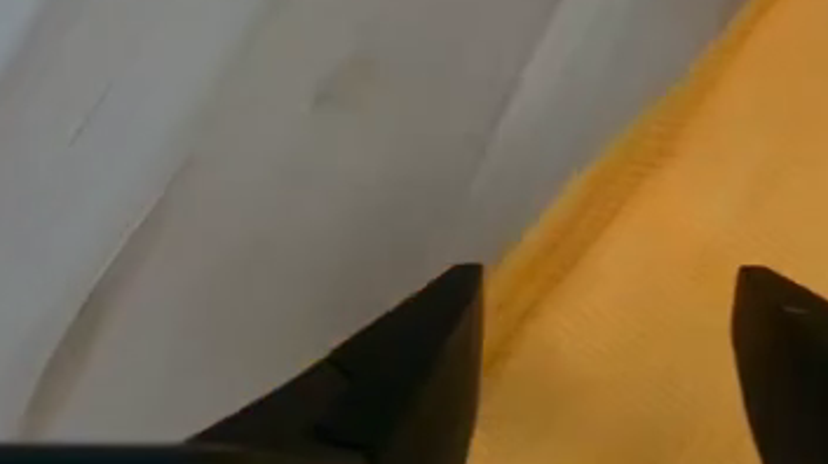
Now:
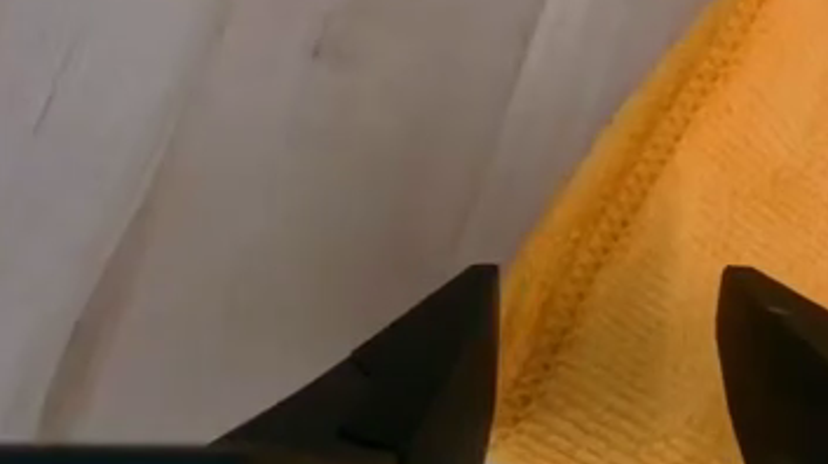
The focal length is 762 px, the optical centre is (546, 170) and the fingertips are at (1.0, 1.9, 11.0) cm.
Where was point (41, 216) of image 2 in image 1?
[59, 223]
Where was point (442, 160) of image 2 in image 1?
[417, 203]
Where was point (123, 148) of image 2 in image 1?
[139, 167]
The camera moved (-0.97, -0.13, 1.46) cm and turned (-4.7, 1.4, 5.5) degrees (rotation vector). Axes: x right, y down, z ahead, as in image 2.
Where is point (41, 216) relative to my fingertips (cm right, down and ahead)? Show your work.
Match in image 1: (59, 223)
Lens distortion: small
Corrected for the turn = (59, 223) rotated by (4.7, -1.4, -5.5) degrees = (39, 209)
Parallax in y = 209 - 216 = -7 px, too small to triangulate
Estimated depth ≈ 11.2 cm
Right of the camera = (x - centre x) · depth / focal length = (41 - 546) · 11.2 / 762 = -7.4 cm
Down from the camera = (y - centre y) · depth / focal length = (216 - 170) · 11.2 / 762 = 0.7 cm
From the fingertips = (right, down, depth) - fingertips = (-7.4, 0.7, 11.2) - (1.0, 1.9, 11.0) = (-8.4, -1.2, 0.2) cm
Between the fingers? no
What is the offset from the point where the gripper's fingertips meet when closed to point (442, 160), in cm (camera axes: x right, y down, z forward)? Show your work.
Match in image 1: (417, 203)
Lens distortion: small
Corrected for the turn = (417, 203) rotated by (4.7, -1.4, -5.5) degrees = (399, 154)
Parallax in x = 399 - 442 = -43 px
Pixels from centre = 399 - 546 = -147 px
Depth = (focal length · move right - pixels from centre · move ahead) / parallax = (762 · (-0.97) - (-147) · 1.46) / (-43) = (-739.14 - (-214.62)) / (-43) = -524.52 / (-43) = 12.2 cm
Right of the camera = (x - centre x) · depth / focal length = (442 - 546) · 12.2 / 762 = -1.7 cm
Down from the camera = (y - centre y) · depth / focal length = (160 - 170) · 12.2 / 762 = -0.2 cm
From the fingertips = (right, down, depth) - fingertips = (-1.7, -0.2, 12.2) - (1.0, 1.9, 11.0) = (-2.7, -2.1, 1.2) cm
Between the fingers? no
